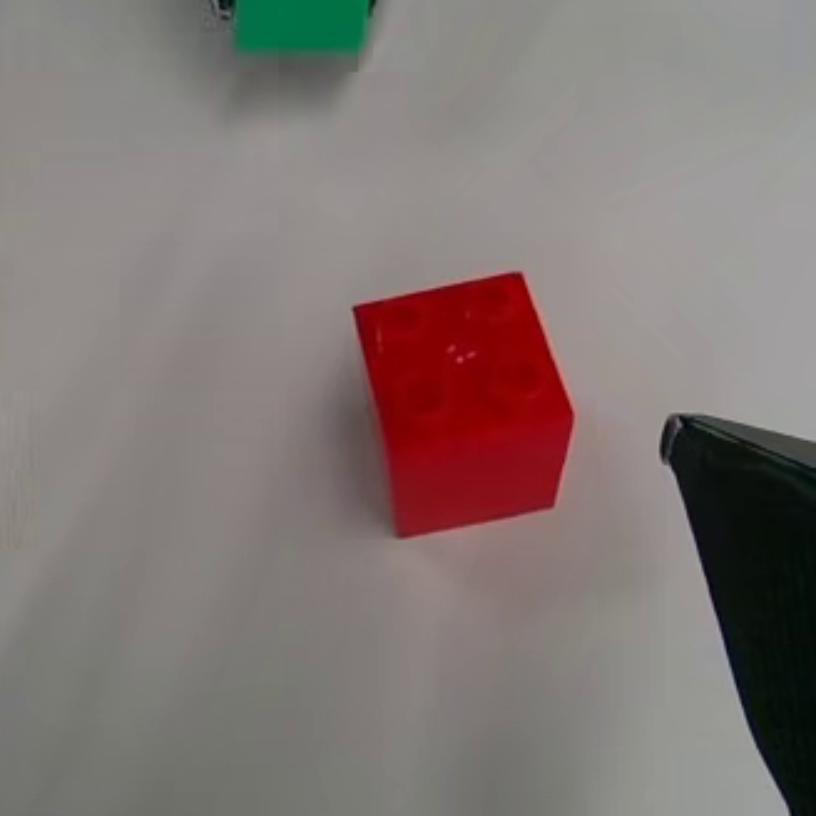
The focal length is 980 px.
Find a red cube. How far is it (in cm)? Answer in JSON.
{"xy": [468, 394], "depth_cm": 15.6}
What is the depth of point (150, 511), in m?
0.196
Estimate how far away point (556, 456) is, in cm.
16.1
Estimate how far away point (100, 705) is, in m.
0.177
